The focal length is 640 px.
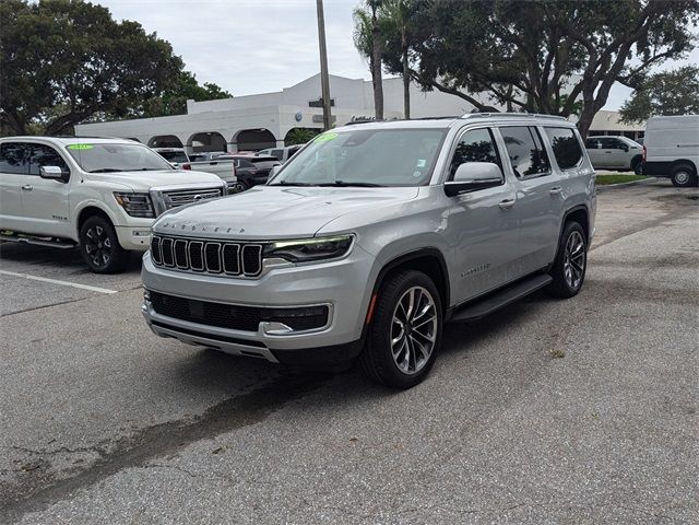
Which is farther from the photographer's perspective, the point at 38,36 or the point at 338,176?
the point at 38,36

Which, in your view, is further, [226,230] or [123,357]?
[123,357]

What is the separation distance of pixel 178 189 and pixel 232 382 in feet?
15.7

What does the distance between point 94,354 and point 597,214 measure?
12.5 meters

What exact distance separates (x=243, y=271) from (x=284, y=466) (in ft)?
3.88

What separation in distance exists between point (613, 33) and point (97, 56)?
86.0ft

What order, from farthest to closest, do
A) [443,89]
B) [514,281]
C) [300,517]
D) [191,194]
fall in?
[443,89], [191,194], [514,281], [300,517]

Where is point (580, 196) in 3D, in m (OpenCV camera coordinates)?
(2.50, -0.71, 6.88)

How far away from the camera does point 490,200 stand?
5195 millimetres

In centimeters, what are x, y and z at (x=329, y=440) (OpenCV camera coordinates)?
(-12, 102, 366)

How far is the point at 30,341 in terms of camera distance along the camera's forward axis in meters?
5.79

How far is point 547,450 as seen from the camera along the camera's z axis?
3.47m

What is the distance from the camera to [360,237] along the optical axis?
12.9ft

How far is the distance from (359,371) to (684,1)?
22.5 m

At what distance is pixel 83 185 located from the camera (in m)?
8.86

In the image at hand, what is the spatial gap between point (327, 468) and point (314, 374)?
1426 mm

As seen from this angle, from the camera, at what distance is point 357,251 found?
3.89 metres

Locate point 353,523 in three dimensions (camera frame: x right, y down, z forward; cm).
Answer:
(2, 117, 286)

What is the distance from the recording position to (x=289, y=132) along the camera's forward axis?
42406 mm

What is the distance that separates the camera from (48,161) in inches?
376

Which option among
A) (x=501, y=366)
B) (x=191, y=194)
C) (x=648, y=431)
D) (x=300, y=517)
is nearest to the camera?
(x=300, y=517)

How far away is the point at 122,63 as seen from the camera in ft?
116

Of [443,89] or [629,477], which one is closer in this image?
[629,477]
